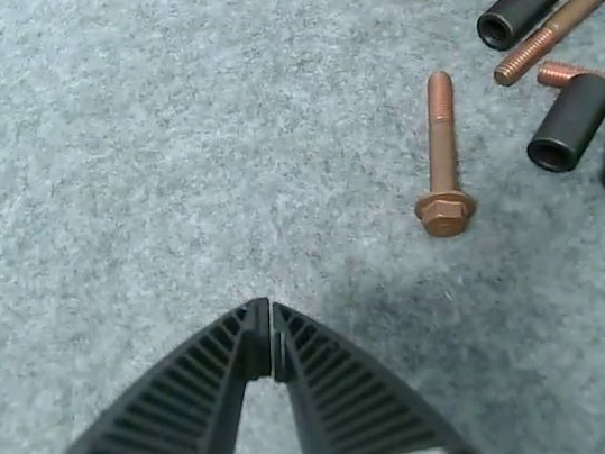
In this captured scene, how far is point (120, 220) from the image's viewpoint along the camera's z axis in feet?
0.726

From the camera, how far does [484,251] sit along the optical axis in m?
0.181

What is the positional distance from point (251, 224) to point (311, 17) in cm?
11.8

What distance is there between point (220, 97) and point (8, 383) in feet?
0.497

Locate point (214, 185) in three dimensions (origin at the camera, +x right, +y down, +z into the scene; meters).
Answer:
(-0.038, -0.018, 0.220)

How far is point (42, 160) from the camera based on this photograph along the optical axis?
0.815 ft

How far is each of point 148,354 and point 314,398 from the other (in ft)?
0.392

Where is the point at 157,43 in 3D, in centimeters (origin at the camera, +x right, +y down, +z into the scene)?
(-7.7, -9.8, 27.1)

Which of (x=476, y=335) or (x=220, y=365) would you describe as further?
(x=476, y=335)

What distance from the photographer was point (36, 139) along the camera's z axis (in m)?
0.256

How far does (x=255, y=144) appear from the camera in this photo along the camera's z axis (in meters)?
0.226

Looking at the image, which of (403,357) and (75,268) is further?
(75,268)

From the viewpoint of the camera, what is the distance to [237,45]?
0.257m

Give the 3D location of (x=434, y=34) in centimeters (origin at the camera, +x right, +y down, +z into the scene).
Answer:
(6.1, -8.8, 23.3)

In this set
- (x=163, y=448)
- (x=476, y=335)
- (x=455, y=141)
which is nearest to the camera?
(x=163, y=448)

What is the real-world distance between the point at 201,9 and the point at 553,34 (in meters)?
0.176

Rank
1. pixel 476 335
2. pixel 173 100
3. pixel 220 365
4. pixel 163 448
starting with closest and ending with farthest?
pixel 163 448 → pixel 220 365 → pixel 476 335 → pixel 173 100

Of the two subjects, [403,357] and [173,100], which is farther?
[173,100]

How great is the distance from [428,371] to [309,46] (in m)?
0.161

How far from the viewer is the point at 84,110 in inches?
10.13

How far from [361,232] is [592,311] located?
81 mm

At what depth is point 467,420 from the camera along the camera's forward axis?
15.8 cm

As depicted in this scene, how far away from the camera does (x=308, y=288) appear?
0.189 m
